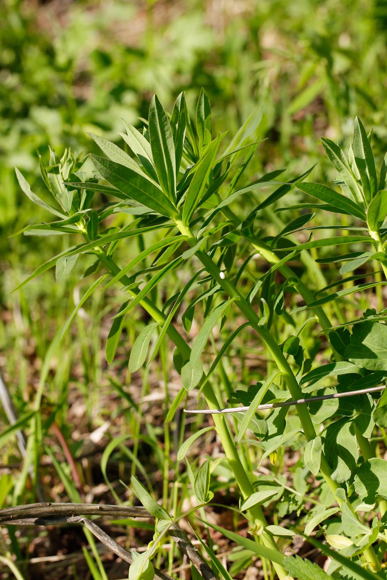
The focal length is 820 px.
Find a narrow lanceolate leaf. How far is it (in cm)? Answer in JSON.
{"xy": [162, 148], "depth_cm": 54.1}
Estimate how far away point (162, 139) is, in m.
0.54
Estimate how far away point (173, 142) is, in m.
0.55
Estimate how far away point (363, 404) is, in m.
0.56
